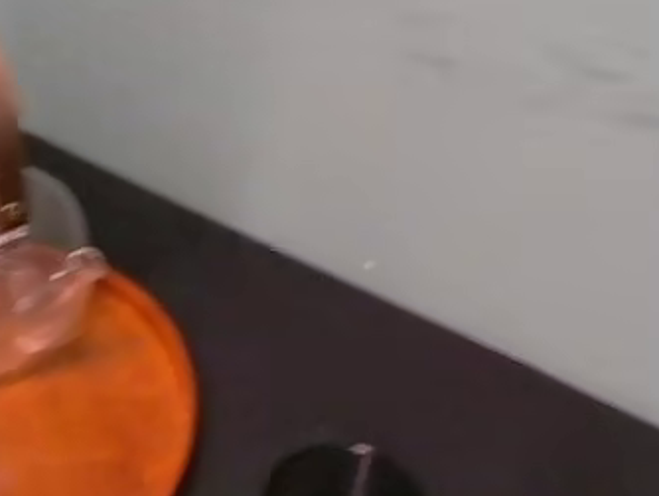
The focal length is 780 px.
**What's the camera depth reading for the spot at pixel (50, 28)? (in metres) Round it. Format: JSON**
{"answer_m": 0.62}

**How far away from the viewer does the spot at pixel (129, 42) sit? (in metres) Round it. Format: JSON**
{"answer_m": 0.57}

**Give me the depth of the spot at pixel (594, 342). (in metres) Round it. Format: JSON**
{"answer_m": 0.45}

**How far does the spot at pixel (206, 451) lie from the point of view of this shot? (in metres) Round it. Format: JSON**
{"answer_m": 0.39}

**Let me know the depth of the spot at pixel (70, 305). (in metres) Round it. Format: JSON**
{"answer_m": 0.38}

